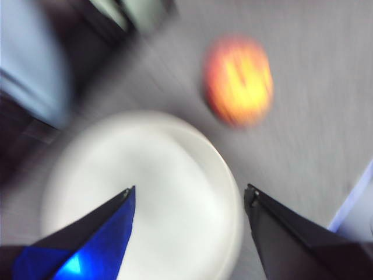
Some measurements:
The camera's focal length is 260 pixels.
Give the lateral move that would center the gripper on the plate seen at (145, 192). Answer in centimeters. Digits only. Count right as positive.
-5.1
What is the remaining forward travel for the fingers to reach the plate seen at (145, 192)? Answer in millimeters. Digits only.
144
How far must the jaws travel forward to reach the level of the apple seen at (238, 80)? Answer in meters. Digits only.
0.185
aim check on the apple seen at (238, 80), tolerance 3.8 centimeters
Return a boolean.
false
